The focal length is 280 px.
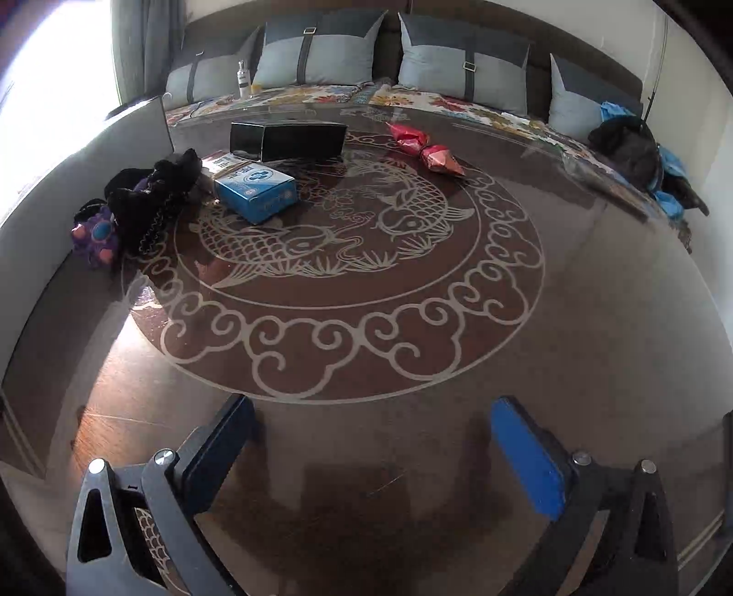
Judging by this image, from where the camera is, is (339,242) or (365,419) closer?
(365,419)

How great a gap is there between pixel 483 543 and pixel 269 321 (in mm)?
147

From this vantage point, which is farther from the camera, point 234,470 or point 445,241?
point 445,241

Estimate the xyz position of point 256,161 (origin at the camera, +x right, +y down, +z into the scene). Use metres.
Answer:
(-0.095, -0.127, 0.195)

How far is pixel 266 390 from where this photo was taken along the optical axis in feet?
0.388

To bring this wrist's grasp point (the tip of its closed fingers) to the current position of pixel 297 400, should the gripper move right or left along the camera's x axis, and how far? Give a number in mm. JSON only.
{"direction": "left", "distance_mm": 33}

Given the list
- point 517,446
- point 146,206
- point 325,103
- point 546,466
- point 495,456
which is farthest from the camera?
point 325,103

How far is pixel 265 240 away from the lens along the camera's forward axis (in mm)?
175

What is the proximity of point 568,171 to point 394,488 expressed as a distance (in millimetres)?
473

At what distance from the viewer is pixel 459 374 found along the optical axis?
128 mm

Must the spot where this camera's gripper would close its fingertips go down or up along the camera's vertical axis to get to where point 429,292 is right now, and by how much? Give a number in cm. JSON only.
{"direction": "up", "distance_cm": 4.9}

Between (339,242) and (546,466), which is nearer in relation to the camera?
(546,466)

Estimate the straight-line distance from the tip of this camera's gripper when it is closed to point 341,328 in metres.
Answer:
0.035

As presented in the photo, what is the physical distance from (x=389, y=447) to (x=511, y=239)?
172mm

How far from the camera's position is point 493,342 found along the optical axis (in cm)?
13.9

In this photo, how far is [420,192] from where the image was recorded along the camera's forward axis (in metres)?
0.219

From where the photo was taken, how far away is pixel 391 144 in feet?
0.927

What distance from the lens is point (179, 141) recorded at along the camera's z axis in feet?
1.079

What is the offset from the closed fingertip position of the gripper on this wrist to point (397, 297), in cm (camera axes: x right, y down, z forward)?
(1.4, -4.6, 2.3)

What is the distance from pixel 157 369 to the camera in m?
0.117

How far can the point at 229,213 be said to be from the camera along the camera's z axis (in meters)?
0.194

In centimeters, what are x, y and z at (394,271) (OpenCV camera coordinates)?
(1.4, -2.5, 16.3)

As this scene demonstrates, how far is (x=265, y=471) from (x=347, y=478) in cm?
3.4

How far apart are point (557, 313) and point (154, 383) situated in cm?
24.0

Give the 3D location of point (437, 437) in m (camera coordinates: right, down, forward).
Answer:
(0.028, 0.052, 0.110)

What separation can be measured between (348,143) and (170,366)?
0.286 metres

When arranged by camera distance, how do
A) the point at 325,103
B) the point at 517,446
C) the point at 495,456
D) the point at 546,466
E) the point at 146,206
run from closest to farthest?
the point at 546,466 < the point at 517,446 < the point at 495,456 < the point at 146,206 < the point at 325,103
